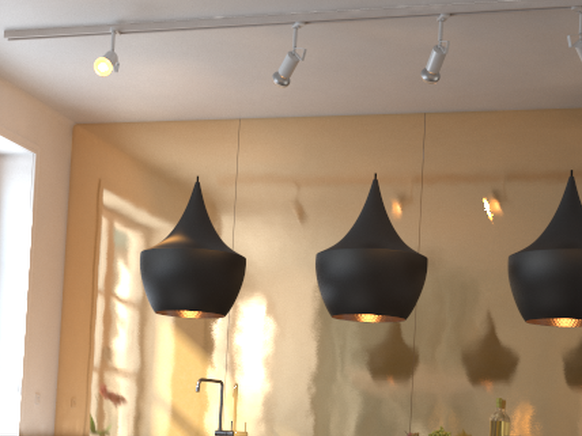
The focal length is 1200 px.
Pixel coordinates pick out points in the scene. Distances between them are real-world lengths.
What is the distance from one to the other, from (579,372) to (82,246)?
9.74ft

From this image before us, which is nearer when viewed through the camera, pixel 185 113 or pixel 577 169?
pixel 577 169

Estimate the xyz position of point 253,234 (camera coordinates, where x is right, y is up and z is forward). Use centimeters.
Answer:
(-22, -10, 694)

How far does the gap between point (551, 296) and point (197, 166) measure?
3362 mm

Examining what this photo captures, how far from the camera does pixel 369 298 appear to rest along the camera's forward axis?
4283 millimetres

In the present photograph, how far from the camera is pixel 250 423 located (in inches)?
265

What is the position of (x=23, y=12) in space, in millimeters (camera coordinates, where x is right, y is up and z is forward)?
(-1197, 909, 5489)

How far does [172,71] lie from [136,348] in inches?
66.9

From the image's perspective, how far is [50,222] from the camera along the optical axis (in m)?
7.06

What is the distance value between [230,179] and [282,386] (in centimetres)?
124

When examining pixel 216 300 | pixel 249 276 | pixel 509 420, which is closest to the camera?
pixel 216 300

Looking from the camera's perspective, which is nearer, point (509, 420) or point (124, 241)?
point (509, 420)

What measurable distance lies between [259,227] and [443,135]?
3.76ft

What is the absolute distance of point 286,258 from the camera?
6.86 m

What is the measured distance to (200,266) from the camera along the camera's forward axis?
4.46 metres

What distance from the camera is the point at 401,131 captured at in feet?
22.4

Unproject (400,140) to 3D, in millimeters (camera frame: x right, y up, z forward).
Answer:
(601, 418, 6820)

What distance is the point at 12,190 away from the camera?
22.5 feet

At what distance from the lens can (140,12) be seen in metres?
5.43

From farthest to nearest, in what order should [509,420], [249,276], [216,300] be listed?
[249,276], [509,420], [216,300]

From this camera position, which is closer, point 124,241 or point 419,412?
point 419,412

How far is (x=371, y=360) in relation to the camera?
662 centimetres

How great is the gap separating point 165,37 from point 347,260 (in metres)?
1.92
